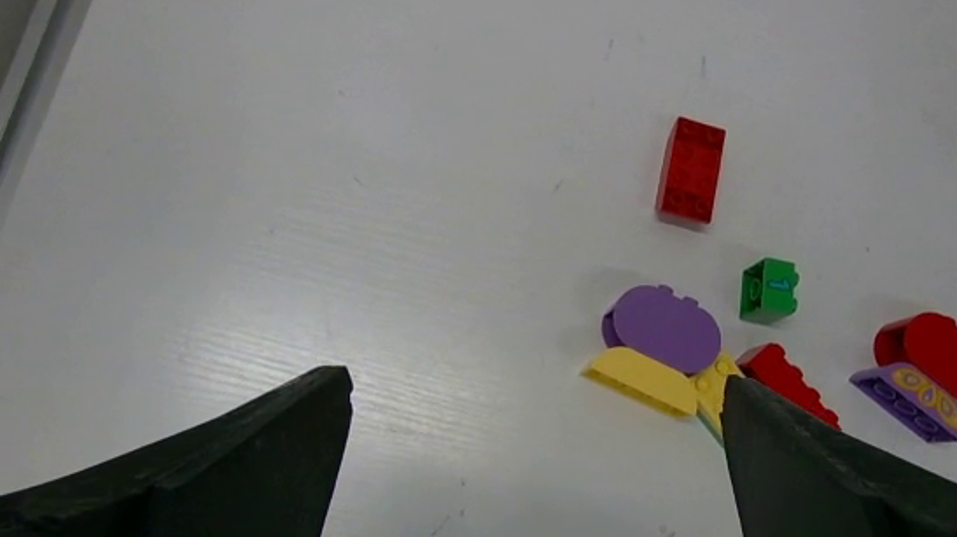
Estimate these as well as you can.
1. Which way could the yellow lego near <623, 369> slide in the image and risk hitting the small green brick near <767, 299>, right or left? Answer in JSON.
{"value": "right"}
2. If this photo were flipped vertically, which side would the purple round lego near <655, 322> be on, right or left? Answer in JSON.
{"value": "right"}
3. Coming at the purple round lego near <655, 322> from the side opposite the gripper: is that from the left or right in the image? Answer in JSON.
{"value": "right"}
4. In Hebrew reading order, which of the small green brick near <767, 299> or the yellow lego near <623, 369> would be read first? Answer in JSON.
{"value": "the small green brick"}
